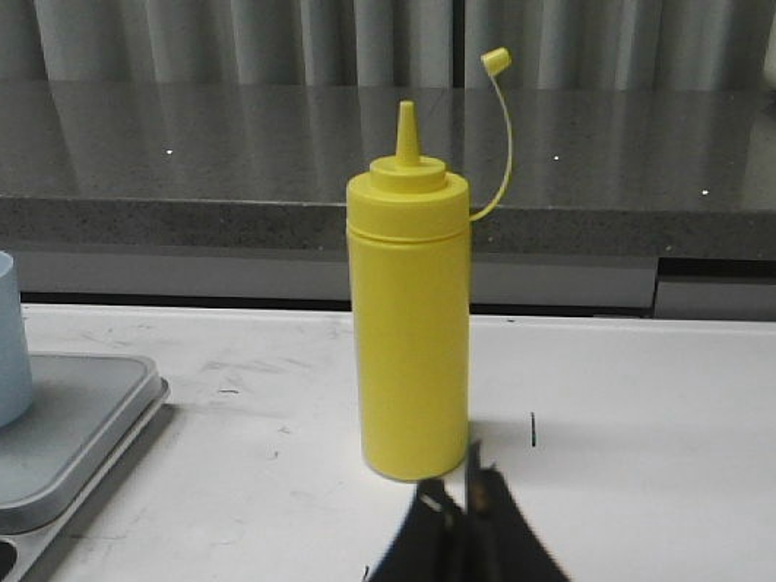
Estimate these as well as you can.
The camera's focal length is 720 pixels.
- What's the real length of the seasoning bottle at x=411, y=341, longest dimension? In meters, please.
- Roughly 0.200 m
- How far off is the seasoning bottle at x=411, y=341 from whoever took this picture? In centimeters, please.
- Roughly 36.0 cm
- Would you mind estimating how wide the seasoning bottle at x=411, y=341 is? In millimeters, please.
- Roughly 58 mm
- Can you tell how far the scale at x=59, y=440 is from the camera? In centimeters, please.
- Roughly 38.2 cm
